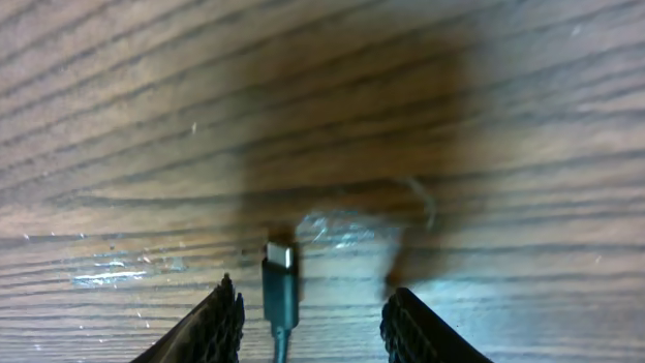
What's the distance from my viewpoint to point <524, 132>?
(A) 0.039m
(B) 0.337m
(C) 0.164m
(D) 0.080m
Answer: D
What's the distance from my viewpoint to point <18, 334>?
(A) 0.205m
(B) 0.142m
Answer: B
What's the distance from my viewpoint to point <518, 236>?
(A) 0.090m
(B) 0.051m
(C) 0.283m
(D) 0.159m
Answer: A
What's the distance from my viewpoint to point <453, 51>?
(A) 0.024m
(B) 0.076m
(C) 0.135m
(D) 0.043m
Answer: B
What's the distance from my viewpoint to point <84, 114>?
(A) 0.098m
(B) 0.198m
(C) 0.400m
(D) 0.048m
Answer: A
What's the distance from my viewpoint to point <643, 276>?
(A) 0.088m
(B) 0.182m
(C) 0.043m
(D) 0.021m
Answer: A
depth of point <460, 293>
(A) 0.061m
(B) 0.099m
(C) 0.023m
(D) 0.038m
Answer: B
